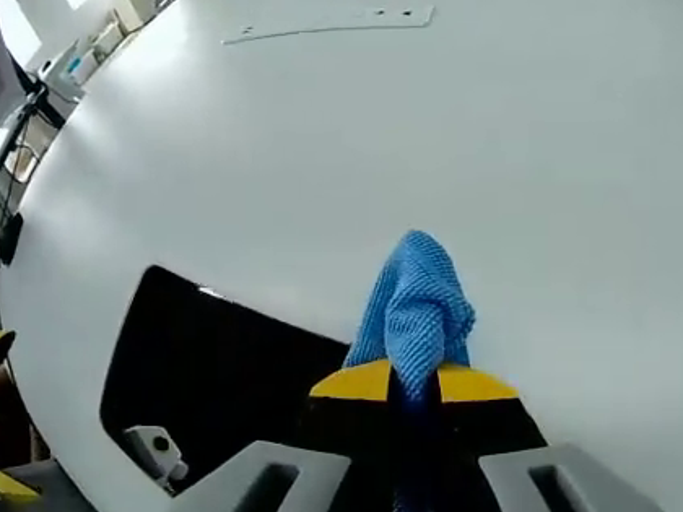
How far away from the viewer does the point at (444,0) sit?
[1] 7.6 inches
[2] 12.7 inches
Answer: [2]
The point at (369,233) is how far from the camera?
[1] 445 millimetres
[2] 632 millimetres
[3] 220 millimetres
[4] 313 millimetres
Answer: [3]
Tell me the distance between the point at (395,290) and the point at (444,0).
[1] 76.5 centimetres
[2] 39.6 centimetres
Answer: [2]
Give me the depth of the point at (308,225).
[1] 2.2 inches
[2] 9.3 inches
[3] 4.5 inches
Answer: [2]
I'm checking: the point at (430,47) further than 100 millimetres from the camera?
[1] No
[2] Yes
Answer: [2]
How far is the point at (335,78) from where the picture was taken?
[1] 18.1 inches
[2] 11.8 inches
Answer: [2]
